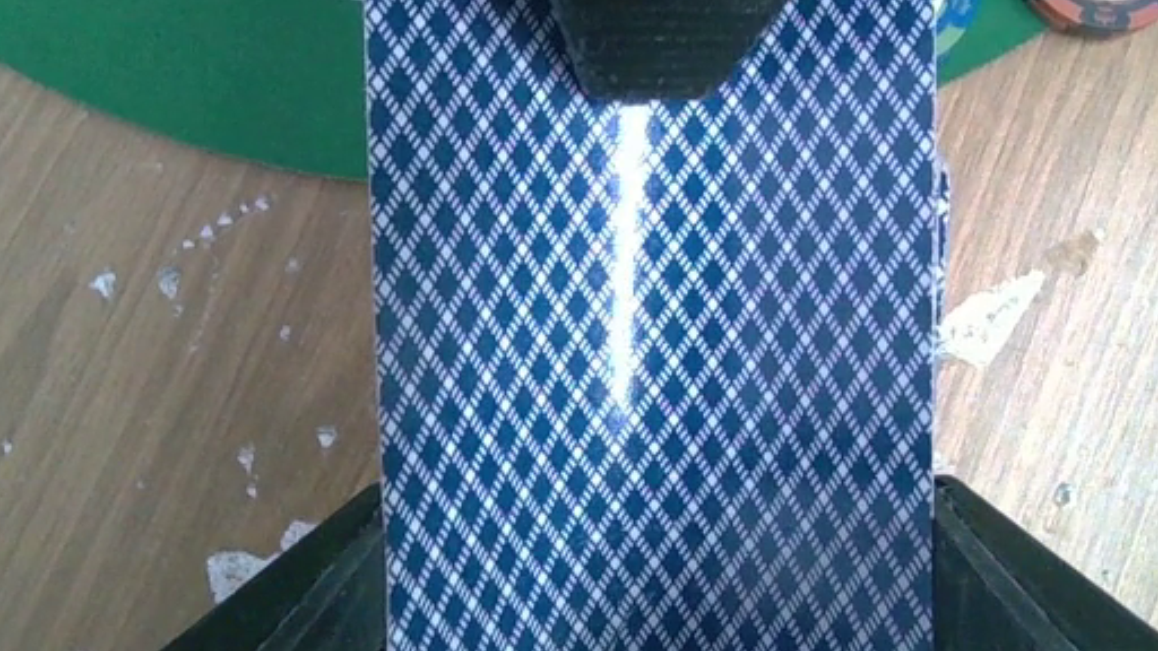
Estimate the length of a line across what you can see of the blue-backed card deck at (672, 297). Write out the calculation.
Real size: about 5.1 cm
Opposite edges: (376, 297), (937, 297)
Size in pixels = 937 - 376 = 561 px
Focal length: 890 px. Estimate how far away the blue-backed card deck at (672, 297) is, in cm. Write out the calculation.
Depth = focal length * real size / size in pixels = 890 * 5.1 / 561 = 8.1 cm
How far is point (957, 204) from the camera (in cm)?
19.6
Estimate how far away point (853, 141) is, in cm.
8.3
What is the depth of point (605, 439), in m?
0.082
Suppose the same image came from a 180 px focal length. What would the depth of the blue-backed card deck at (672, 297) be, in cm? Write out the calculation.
Depth = focal length * real size / size in pixels = 180 * 5.1 / 561 = 1.6 cm
